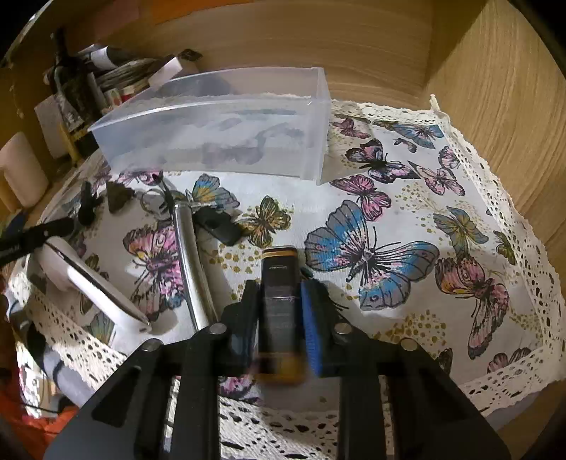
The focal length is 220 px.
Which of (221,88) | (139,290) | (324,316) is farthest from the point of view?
(221,88)

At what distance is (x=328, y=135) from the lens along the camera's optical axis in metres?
0.24

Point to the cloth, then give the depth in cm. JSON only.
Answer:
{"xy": [407, 219], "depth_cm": 15.7}

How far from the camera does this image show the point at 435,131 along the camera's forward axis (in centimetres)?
24.3

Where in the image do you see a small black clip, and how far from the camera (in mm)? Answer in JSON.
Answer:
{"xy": [216, 225], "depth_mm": 155}

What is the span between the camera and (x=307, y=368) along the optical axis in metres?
0.10

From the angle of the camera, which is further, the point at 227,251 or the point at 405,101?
the point at 405,101

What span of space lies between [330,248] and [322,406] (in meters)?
0.10

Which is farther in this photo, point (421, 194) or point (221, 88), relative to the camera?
point (221, 88)

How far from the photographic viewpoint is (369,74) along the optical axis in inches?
11.44

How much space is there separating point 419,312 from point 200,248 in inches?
5.99

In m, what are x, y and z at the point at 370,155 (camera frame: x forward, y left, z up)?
(0.215, -0.103, 0.088)

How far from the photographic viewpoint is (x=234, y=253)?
0.14 meters

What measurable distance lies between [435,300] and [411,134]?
25.2 centimetres

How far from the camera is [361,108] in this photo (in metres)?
0.28

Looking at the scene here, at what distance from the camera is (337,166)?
0.667 ft

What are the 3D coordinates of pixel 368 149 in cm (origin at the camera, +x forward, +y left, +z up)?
(22.3, -10.5, 9.8)

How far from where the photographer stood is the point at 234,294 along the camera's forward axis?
0.13 m

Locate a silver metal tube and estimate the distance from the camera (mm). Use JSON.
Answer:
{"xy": [191, 265], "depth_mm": 125}

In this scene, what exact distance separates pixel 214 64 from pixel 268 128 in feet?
1.02
